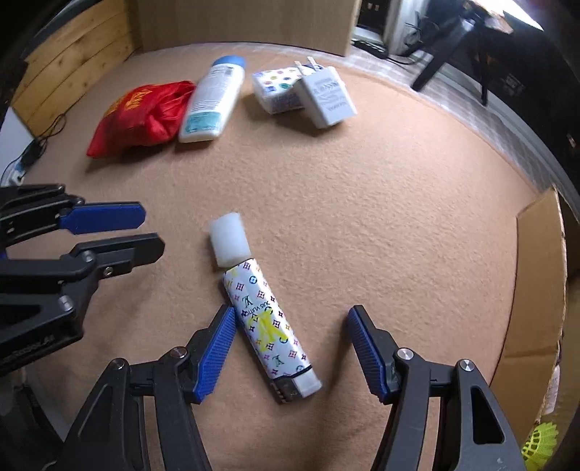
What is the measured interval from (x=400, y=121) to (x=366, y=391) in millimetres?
227

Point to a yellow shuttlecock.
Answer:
[540,440]

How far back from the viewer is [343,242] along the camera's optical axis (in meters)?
0.14

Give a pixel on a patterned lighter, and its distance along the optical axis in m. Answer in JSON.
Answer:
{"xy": [266, 321], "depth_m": 0.109}

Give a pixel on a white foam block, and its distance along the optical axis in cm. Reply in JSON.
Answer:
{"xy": [229, 239], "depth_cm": 12.6}

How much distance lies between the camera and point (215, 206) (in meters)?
0.14

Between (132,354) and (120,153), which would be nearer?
(132,354)

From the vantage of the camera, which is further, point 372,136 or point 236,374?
point 372,136

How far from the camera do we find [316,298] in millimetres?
125

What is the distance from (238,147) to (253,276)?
10.7 centimetres

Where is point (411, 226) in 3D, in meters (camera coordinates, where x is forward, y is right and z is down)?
(0.137, 0.083, -0.017)

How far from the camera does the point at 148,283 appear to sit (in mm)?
128

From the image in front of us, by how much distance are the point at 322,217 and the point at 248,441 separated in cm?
15.0

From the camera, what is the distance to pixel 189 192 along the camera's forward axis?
149 millimetres

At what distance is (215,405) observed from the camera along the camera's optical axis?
105 mm

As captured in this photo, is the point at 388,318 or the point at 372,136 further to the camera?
the point at 372,136

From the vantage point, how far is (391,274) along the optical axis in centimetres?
12.8

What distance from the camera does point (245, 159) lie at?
0.512ft

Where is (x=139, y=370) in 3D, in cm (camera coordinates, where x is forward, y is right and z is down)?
(6.3, -5.9, 4.6)

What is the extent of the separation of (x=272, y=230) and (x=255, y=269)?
3.0 centimetres
